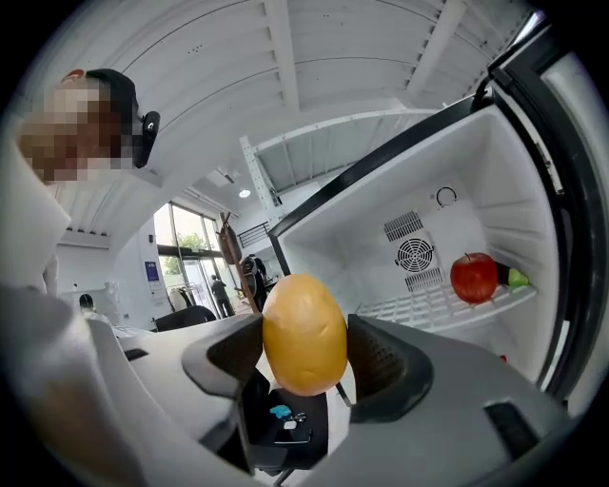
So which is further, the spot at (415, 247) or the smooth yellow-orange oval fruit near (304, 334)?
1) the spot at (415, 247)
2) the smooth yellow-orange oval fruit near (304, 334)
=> 1
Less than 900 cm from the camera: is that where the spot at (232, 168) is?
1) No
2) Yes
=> 2
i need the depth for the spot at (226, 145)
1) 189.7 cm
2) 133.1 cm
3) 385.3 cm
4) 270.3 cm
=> 2
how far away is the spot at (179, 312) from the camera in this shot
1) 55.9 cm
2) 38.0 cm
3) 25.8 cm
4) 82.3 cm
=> 1
